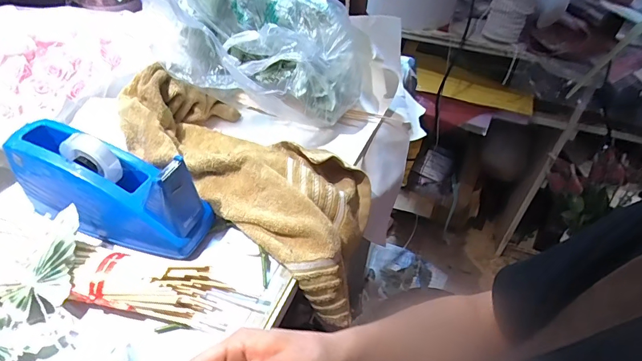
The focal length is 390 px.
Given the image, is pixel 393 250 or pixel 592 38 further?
pixel 393 250

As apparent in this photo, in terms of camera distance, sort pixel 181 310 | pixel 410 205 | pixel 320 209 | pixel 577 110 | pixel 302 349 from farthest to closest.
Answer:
pixel 410 205 > pixel 577 110 > pixel 320 209 > pixel 181 310 > pixel 302 349

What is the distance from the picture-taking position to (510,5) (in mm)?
935

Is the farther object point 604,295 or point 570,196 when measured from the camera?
point 570,196

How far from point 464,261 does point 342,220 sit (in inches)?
41.87

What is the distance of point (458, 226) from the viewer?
145.8 cm

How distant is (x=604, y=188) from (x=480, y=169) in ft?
1.167

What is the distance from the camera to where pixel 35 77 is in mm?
751

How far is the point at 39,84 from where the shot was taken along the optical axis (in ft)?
2.438

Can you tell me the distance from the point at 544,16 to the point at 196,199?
3.211ft

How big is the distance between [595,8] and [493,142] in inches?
17.03

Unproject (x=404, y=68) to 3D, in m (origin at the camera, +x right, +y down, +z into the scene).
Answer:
(0.165, -0.222, 0.781)

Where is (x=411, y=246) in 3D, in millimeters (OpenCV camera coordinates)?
(327, 237, 1418)

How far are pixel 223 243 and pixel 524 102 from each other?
90.5 cm

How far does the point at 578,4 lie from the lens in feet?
3.290

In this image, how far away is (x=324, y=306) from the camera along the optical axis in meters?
0.457

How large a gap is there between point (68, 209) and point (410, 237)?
3.934 ft

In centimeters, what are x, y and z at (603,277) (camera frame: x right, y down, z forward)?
(18.1, 6.2, 25.3)

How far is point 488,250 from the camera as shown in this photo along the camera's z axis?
1.435 meters

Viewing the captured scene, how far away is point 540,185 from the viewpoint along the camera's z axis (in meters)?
1.192

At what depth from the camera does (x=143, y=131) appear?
0.486 metres

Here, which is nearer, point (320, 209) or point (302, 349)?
point (302, 349)

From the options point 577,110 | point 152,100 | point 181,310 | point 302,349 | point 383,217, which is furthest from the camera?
point 577,110
